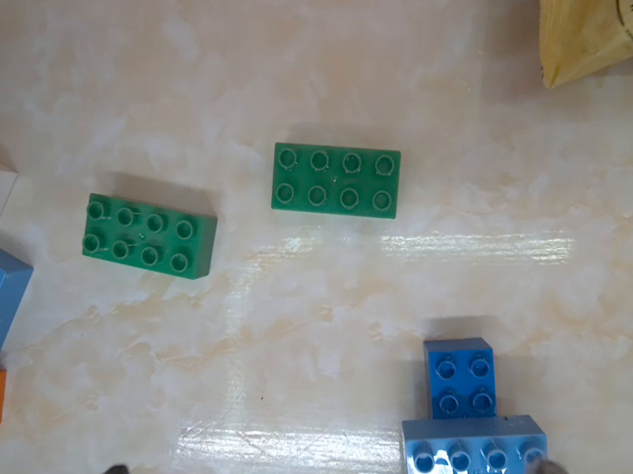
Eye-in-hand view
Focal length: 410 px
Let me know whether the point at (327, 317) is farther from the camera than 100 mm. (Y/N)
Y
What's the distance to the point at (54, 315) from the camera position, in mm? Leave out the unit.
246
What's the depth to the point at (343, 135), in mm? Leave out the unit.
228
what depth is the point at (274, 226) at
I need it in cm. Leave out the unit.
23.2
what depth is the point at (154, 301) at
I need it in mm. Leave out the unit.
239
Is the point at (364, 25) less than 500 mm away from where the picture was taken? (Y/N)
Y
